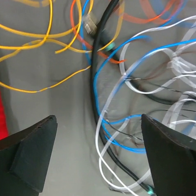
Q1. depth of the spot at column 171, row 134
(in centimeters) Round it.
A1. The distance from the camera to the spot at column 171, row 134 is 9 cm.

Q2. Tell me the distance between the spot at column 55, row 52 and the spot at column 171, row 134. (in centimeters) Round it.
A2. The straight-line distance between the spot at column 55, row 52 and the spot at column 171, row 134 is 14 cm.

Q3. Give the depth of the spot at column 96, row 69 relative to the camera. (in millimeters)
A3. The spot at column 96, row 69 appears at a camera distance of 187 mm.

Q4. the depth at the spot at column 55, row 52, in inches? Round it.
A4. From where the picture was taken, the spot at column 55, row 52 is about 7 in away.

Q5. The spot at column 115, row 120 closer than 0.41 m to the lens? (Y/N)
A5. Y

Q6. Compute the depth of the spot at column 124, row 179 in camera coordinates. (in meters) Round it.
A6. The spot at column 124, row 179 appears at a camera distance of 0.24 m.

